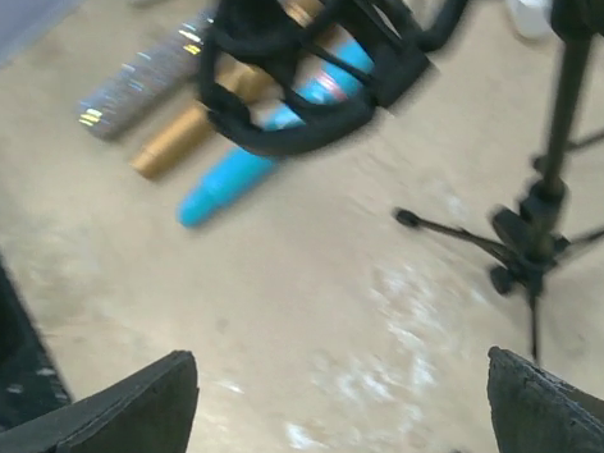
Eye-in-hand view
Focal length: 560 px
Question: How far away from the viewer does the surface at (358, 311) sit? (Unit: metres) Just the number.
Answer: 0.424

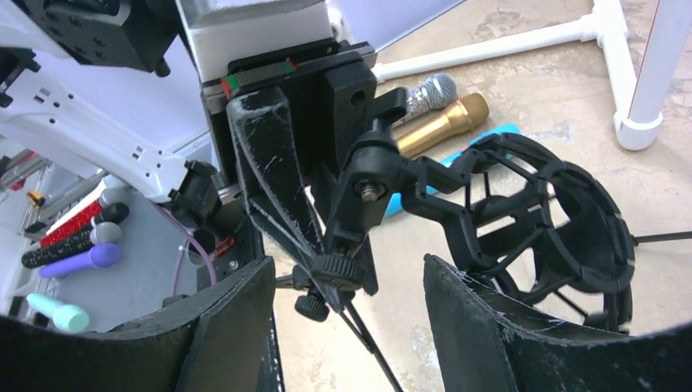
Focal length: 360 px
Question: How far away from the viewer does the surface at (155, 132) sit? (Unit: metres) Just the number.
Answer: 0.793

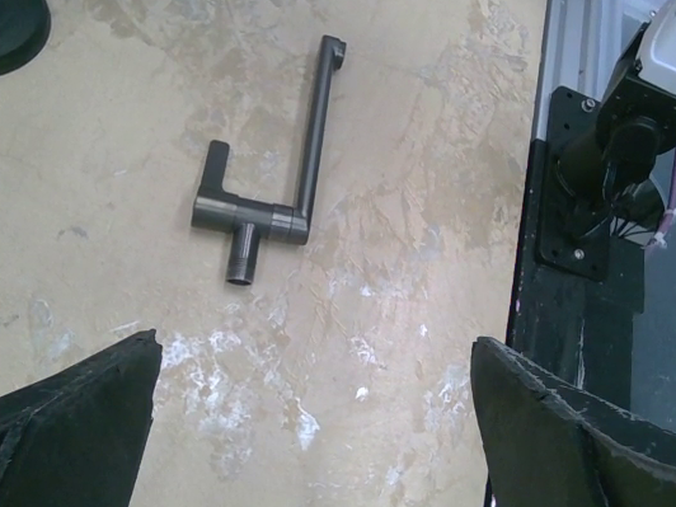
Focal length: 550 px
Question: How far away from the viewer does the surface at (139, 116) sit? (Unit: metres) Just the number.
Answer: 0.419

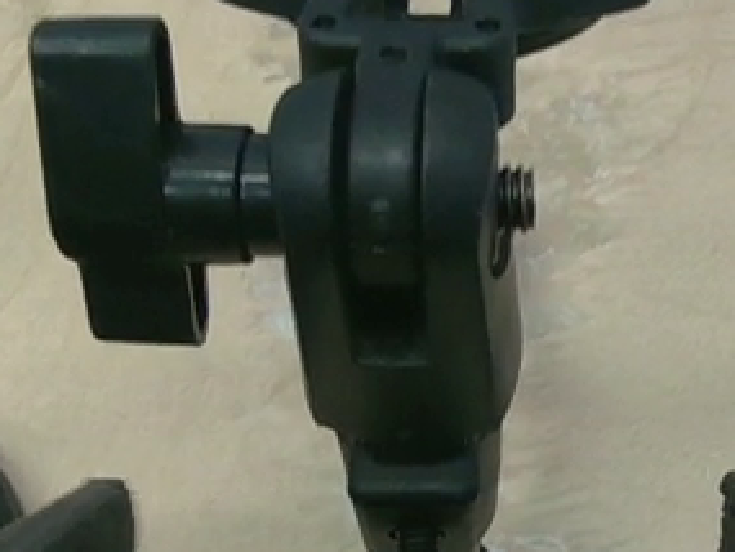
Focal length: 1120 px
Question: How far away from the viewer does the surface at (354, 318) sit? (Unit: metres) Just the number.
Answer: 0.091

